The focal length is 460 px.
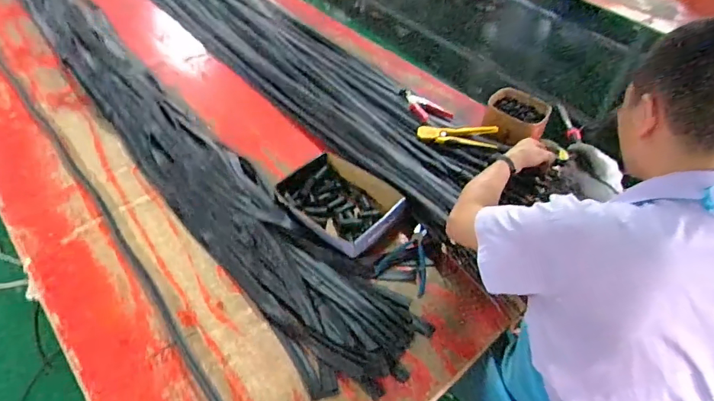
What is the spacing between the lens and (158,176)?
1.137 meters

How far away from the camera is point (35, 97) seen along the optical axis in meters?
1.332

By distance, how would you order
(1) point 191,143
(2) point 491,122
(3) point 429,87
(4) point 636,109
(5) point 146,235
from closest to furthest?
(4) point 636,109
(5) point 146,235
(1) point 191,143
(2) point 491,122
(3) point 429,87

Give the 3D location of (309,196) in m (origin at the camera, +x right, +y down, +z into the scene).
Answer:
(-0.112, -0.010, 1.074)

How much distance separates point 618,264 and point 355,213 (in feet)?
1.963

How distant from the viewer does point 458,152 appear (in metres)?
1.152

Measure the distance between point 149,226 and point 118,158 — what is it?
0.267 meters

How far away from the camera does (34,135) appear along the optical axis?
1227 millimetres

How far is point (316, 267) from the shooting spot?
931mm

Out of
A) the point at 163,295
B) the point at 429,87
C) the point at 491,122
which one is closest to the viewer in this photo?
the point at 163,295

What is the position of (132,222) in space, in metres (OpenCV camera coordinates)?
(-0.512, 0.051, 1.040)

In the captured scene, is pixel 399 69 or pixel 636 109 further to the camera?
pixel 399 69

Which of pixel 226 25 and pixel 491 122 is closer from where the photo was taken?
pixel 491 122

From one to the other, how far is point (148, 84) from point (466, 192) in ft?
3.253

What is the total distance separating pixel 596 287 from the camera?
0.587 meters

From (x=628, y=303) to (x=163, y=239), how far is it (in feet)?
2.911

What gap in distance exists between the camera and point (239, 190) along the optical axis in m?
1.076

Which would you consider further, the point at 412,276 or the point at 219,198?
the point at 219,198

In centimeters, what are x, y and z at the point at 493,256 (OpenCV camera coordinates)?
(21.8, 8.9, 72.6)

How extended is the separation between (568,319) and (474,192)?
13.47 inches

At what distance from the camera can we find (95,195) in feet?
3.590

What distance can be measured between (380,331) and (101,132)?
37.37 inches

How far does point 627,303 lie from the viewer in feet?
1.871
